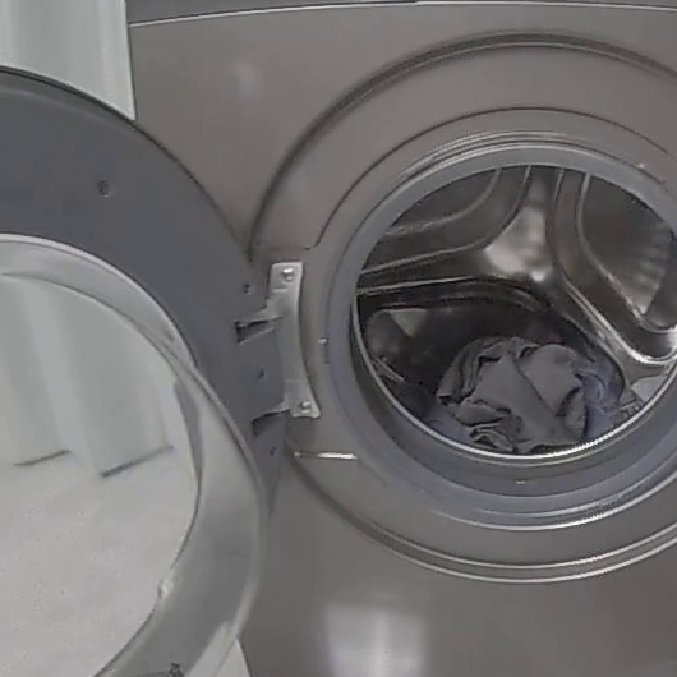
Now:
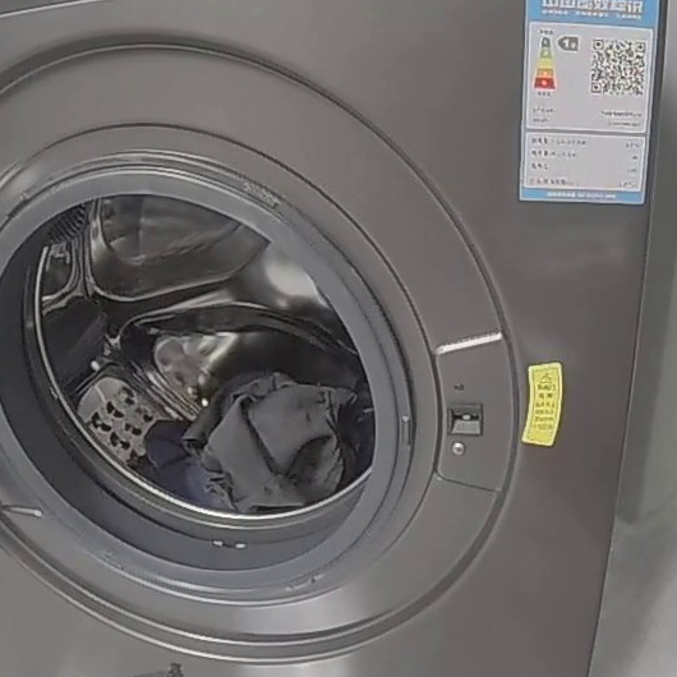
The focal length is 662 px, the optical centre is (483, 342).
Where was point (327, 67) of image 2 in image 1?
out of view
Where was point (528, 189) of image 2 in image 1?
out of view
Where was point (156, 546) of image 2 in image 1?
[448, 483]
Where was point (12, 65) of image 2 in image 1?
[435, 46]
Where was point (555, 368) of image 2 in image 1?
out of view
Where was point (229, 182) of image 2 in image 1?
[624, 160]
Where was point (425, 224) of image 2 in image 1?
out of view
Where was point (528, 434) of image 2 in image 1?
out of view
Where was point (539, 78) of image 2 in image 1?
out of view
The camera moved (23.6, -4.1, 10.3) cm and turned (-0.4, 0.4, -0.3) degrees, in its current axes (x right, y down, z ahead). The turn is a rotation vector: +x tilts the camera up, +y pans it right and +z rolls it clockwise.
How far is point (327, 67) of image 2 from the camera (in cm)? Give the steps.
Same point in image 1: out of view, so can't triangulate
Depth ≈ 31.6 cm
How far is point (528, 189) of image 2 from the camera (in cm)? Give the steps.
Same point in image 1: out of view, so can't triangulate
Depth ≈ 34.0 cm
